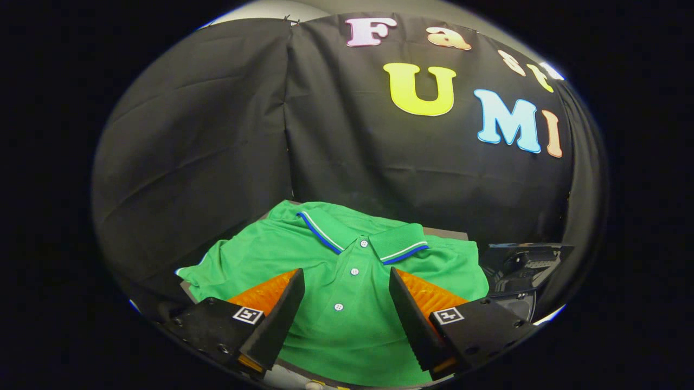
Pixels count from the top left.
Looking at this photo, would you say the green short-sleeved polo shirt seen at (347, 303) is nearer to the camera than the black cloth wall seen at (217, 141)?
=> Yes
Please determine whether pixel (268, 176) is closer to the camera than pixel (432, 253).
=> No
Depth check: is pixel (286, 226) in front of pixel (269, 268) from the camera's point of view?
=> No
